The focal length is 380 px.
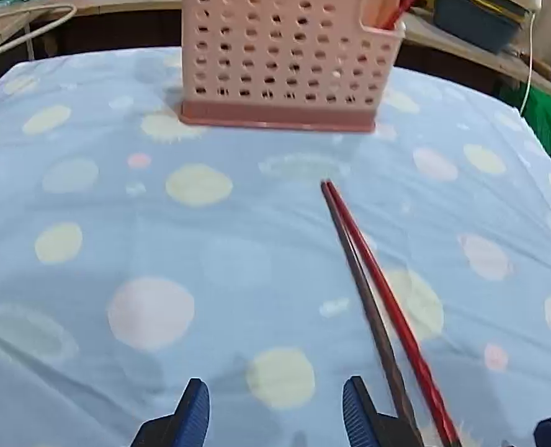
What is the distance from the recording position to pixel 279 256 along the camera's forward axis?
0.24m

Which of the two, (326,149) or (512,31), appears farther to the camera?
(512,31)

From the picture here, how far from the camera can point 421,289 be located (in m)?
0.23

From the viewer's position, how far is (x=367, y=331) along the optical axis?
0.678 ft

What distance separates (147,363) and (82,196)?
142 millimetres

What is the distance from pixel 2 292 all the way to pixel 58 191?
0.300ft

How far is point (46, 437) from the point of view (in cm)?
14.0

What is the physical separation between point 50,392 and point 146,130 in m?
0.23

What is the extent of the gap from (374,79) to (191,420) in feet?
1.03

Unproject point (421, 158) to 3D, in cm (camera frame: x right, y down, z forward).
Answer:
(13.6, -6.5, 34.0)

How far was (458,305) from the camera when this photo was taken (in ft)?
0.75

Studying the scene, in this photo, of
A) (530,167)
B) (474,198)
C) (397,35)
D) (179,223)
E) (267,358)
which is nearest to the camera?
(267,358)

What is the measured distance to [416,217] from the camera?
0.916 ft

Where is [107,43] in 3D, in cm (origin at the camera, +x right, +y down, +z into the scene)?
(-33.0, -37.6, 65.5)

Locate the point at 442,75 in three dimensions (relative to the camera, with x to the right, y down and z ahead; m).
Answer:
(0.375, -0.353, 0.775)

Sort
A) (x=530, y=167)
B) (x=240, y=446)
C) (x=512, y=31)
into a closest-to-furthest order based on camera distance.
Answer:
(x=240, y=446) < (x=530, y=167) < (x=512, y=31)

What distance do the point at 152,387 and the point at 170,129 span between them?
0.23m

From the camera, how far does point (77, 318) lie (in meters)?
0.19

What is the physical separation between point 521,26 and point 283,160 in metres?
0.73

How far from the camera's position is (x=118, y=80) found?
15.07 inches

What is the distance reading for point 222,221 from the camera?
25.1cm

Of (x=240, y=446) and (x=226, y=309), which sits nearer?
(x=240, y=446)

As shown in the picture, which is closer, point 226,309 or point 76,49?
point 226,309
